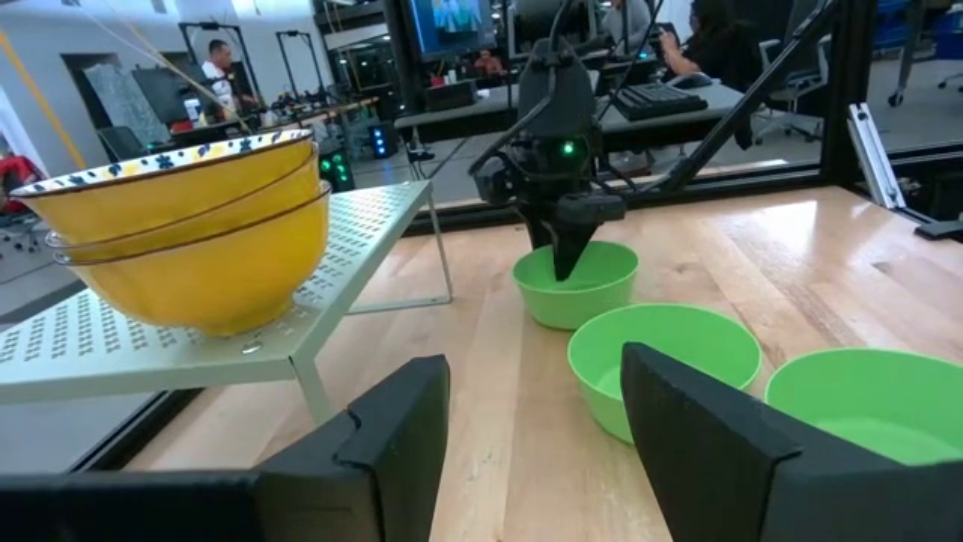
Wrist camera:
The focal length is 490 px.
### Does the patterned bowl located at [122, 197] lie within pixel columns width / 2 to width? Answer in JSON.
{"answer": "no"}

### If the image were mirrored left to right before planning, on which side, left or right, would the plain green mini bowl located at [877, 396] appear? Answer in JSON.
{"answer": "left"}

